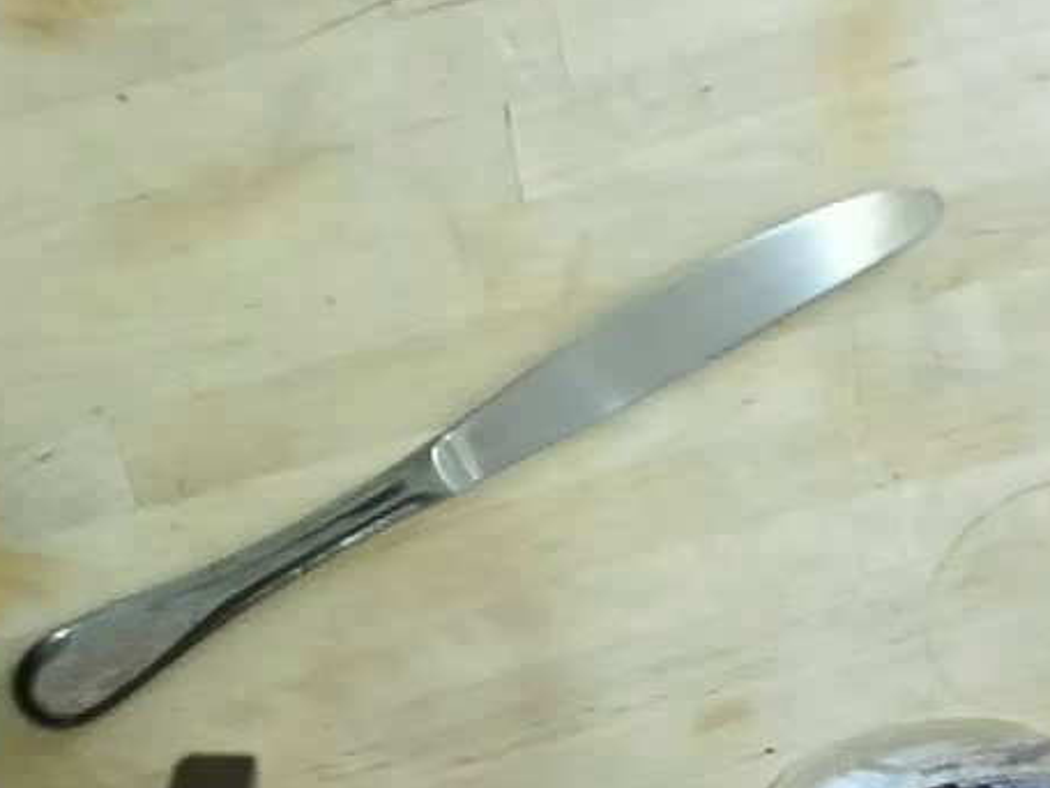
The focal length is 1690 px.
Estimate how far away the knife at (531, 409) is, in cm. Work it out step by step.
True size: about 24.9 cm
Edge pixels: (19, 704), (916, 189)
Size in pixels = sqrt((916 - 19)^2 + (704 - 189)^2) = 1034 px
Depth = focal length * true size / size in pixels = 1690 * 24.9 / 1034 = 40.7 cm
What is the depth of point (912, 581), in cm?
44.6
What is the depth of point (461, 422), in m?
0.407
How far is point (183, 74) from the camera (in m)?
0.363
